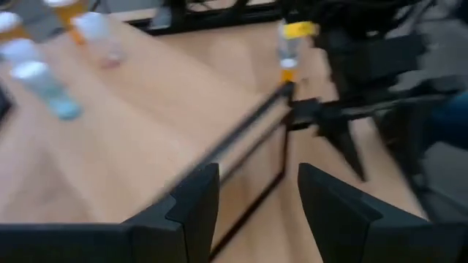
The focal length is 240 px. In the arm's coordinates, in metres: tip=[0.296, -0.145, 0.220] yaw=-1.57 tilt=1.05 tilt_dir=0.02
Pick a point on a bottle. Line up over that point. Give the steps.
Bottle: pixel (31, 72)
Going straight down, the gripper lands at: (255, 235)
Gap right in the picture ≈ -0.202 m
Gap up in the picture ≈ 0.128 m
Picture right, in the arm's axes = (cos(yaw), sin(yaw)) = (cos(-1.57), sin(-1.57)) = (0.001, -1.000)
Picture up, in the arm's axes = (-sin(yaw), cos(yaw)) = (1.000, 0.001)
Move = gap right · picture right + gap up · picture up = -0.202 · (0.001, -1.000) + 0.128 · (1.000, 0.001) = (0.128, 0.202) m
New position = tip + move = (0.296, -0.145) + (0.128, 0.202) = (0.424, 0.057) m
Length of the move = √(0.128² + 0.202²) = 0.239 m
Already lined up (within 0.02 m)? 0.239 ≥ 0.02, so no
